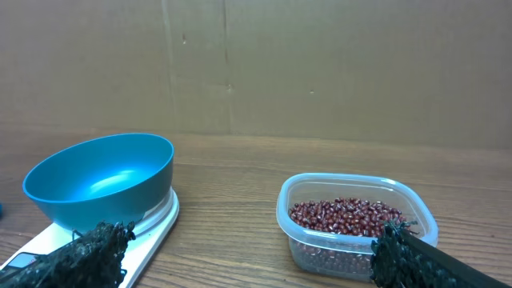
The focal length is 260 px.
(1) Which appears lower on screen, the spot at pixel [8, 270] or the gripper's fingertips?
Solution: the spot at pixel [8, 270]
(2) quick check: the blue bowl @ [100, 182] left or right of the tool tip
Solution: left
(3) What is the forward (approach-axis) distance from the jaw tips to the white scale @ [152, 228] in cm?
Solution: 17.7 cm
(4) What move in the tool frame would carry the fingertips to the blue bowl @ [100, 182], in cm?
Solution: left 22.9 cm, down 14.2 cm, forward 25.0 cm
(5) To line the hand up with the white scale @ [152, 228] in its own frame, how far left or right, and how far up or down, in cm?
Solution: left 12.8 cm, down 16.1 cm
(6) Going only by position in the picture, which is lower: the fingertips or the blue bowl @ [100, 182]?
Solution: the fingertips
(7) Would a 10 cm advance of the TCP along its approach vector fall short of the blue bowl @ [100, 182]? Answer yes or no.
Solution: yes
